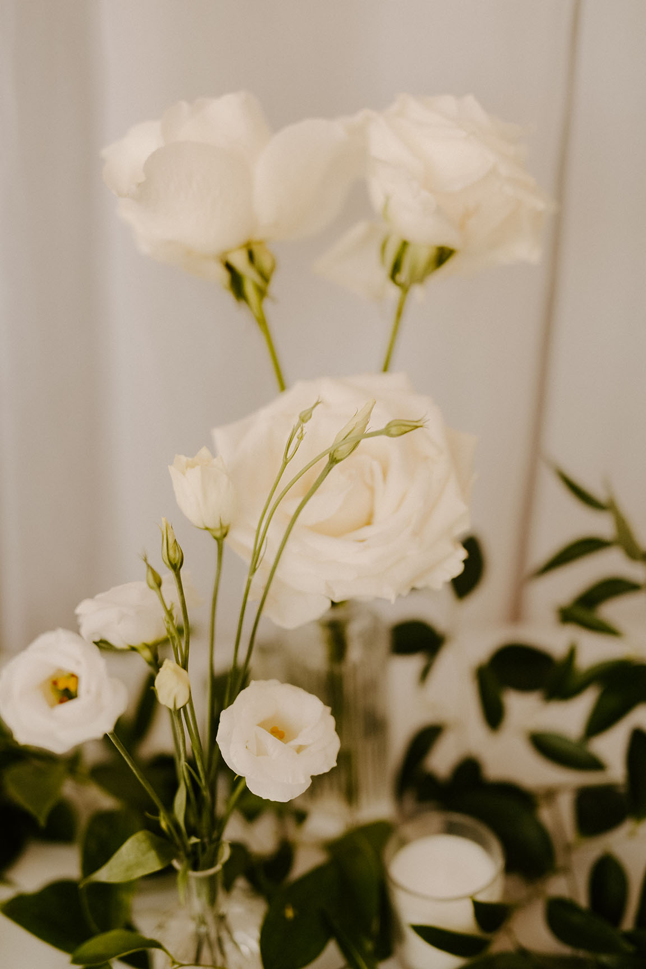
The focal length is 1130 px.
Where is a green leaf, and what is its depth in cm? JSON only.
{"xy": [135, 858], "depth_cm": 44.9}
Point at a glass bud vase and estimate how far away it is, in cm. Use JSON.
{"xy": [353, 704], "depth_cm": 62.2}
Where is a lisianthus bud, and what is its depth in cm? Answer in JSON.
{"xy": [203, 491], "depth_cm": 42.9}
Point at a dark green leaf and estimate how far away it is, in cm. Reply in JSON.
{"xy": [583, 928], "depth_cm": 54.5}
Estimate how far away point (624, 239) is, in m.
0.723
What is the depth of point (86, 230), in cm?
64.8
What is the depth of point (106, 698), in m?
0.416
